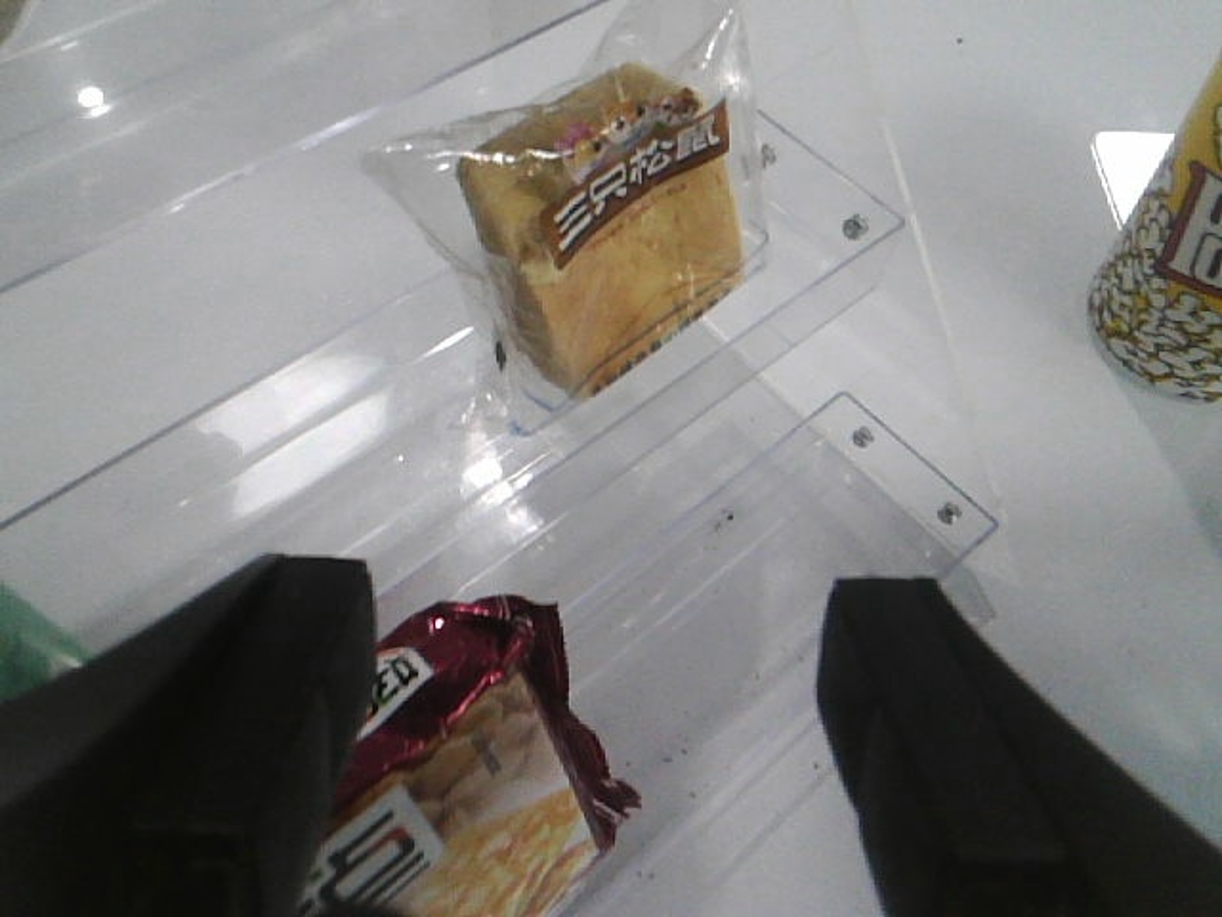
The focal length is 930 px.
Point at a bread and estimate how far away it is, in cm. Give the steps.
Location: (600, 201)
Opposite edges: (500, 294), (729, 138)
Span in the image = √((729 − 500)² + (294 − 138)²) = 277 px
True span ≈ 7.6 cm
Depth = focal length × true span ÷ span in the image = 930 × 7.6 ÷ 277 = 25.5 cm
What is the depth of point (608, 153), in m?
0.233
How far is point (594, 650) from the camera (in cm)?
35.6
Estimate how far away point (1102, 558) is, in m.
0.382
